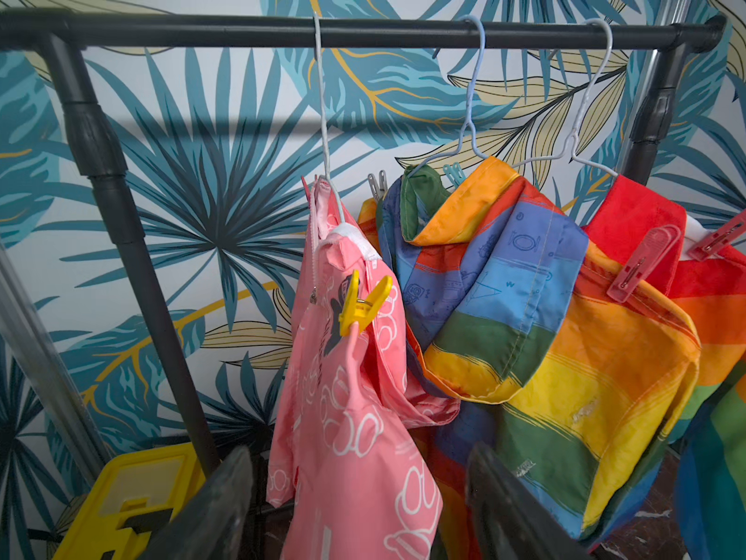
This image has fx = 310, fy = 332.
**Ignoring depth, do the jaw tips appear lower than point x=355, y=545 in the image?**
no

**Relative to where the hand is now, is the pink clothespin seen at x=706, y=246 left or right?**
right

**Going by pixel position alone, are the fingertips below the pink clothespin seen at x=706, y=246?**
yes

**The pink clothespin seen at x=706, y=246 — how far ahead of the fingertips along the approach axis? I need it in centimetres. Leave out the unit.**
19.5

